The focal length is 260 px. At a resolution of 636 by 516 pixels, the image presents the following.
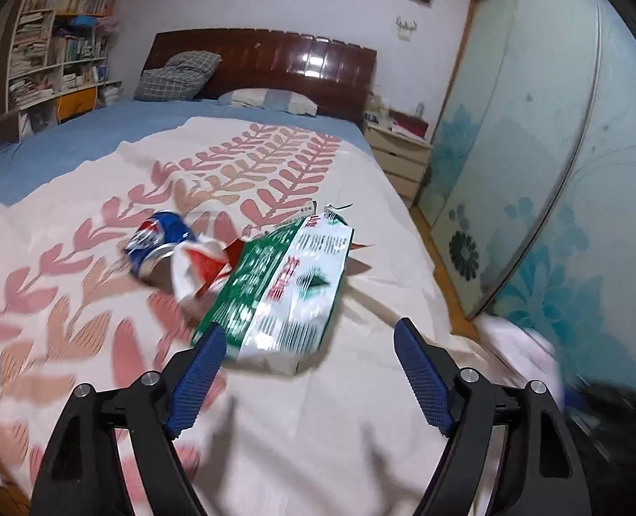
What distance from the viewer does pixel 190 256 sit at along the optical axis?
18.8cm

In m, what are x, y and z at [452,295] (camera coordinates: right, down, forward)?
(0.679, 0.189, 1.192)

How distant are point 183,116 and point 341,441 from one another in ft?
4.162

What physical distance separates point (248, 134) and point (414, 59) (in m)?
1.640

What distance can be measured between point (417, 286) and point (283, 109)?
1.453 metres

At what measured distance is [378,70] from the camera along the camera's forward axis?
158.7 centimetres

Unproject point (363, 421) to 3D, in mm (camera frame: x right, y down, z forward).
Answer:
(32, 111, 153)

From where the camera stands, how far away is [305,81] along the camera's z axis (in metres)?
1.548

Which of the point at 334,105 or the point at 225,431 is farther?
the point at 334,105

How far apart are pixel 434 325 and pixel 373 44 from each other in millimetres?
2089

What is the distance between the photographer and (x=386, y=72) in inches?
62.57

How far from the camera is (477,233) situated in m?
1.125

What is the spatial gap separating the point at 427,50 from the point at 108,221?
226.1 centimetres

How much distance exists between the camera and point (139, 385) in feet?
0.198

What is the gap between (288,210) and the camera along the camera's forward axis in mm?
431

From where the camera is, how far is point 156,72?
1185 mm

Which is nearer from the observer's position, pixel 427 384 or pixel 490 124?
pixel 427 384

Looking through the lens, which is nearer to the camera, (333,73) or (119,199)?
(119,199)

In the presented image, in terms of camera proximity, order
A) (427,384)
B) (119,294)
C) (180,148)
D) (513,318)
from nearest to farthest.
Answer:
(427,384) < (119,294) < (180,148) < (513,318)

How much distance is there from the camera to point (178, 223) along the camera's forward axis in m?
0.270

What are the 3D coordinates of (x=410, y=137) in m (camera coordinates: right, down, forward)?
(0.634, -0.823, 1.586)

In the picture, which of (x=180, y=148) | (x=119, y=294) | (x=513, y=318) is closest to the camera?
(x=119, y=294)

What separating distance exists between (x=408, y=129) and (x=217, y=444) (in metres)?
2.012
